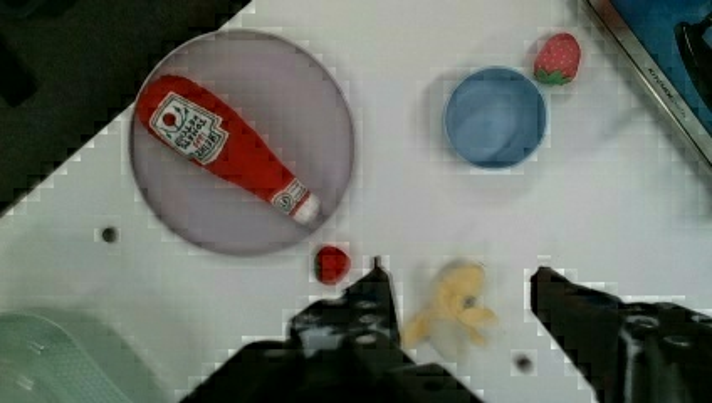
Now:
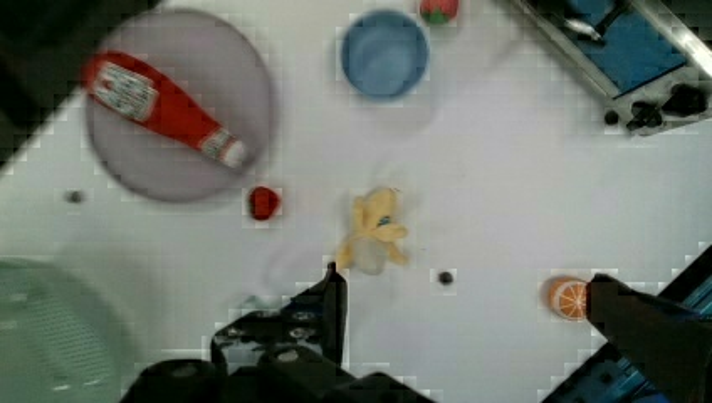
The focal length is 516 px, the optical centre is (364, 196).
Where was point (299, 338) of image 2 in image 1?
on the gripper
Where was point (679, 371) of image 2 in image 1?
on the gripper
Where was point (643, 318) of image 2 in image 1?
on the gripper
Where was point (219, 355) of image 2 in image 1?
on the gripper
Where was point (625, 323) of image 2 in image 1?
on the gripper
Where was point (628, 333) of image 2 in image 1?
on the gripper
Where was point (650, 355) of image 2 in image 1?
on the gripper
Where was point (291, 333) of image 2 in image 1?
on the gripper
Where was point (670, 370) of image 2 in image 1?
on the gripper
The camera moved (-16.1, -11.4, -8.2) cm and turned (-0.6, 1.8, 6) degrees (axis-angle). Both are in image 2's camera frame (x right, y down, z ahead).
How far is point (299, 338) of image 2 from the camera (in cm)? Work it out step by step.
Same point in image 1: it moves with the camera, so can't triangulate
Depth ≈ 11.5 cm
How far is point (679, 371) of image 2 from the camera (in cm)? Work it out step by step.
Same point in image 1: it moves with the camera, so can't triangulate
Depth ≈ 12.3 cm
